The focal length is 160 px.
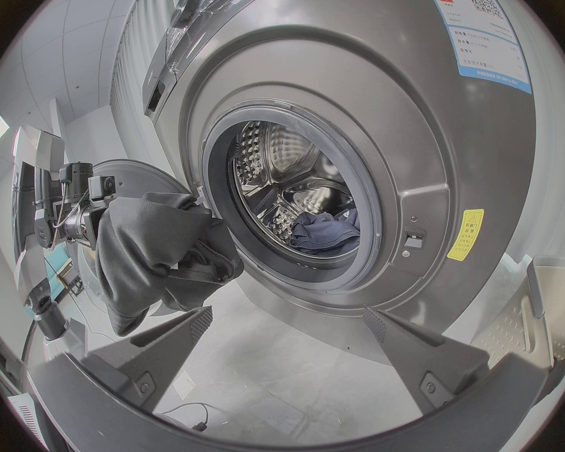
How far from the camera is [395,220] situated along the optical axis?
0.14 meters

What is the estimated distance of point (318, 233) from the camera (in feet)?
1.38

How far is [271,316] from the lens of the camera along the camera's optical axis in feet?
1.95

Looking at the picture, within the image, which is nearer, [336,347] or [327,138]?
[327,138]

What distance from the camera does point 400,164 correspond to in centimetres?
10.8

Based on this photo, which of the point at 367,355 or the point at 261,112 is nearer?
the point at 261,112

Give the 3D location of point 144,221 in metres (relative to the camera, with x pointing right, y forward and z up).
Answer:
(-0.135, 0.130, 0.005)

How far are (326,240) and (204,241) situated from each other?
28.4 centimetres

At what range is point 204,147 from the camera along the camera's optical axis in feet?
0.77

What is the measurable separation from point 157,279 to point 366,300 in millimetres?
286

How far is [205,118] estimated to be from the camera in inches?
8.03

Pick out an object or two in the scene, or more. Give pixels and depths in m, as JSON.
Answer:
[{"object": "drum", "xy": [284, 175], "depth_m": 0.558}]

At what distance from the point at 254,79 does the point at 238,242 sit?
0.31m

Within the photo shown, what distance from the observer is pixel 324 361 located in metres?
0.40

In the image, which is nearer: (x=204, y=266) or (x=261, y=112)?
(x=261, y=112)

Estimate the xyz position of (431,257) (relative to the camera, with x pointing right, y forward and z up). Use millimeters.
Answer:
(149, 125, -32)

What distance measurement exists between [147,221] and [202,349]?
661mm

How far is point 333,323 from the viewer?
0.33 metres
